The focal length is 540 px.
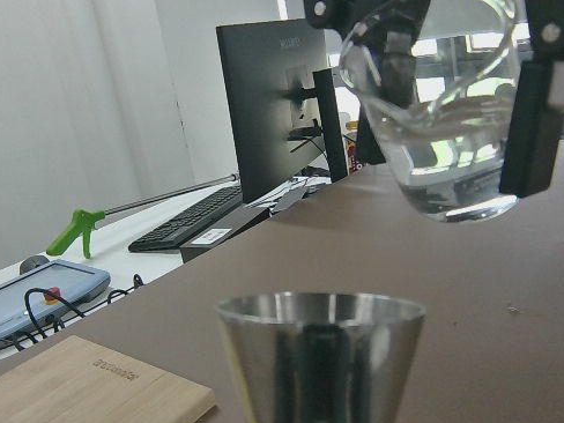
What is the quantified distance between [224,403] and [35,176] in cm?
245.6

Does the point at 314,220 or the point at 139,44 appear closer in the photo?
the point at 314,220

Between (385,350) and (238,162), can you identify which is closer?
(385,350)

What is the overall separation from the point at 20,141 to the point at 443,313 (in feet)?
8.12

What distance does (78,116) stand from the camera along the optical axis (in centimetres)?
273.8

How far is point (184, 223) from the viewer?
1323 millimetres

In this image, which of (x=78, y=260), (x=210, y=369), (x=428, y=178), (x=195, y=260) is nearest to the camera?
(x=428, y=178)

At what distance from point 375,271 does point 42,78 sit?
2.42m

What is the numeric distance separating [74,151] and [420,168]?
9.343 ft

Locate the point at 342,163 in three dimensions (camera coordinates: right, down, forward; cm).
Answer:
(13.4, -10.6, 119.7)

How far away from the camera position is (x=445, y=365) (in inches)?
19.30

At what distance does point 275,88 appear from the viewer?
1083 millimetres

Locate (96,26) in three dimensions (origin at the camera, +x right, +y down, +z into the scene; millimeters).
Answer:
(-876, -876, 2526)

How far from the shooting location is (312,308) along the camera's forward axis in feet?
0.46

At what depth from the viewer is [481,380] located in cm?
46.3

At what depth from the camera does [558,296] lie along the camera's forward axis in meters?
0.57

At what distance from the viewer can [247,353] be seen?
0.342 ft

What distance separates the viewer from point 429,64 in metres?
0.16

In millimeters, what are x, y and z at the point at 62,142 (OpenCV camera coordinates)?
(-1116, -350, 2719)

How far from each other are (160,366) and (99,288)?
518mm

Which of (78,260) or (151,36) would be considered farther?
(151,36)

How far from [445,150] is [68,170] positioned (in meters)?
2.84

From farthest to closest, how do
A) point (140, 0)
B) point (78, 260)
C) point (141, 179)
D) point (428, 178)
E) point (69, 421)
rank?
point (141, 179)
point (140, 0)
point (78, 260)
point (69, 421)
point (428, 178)
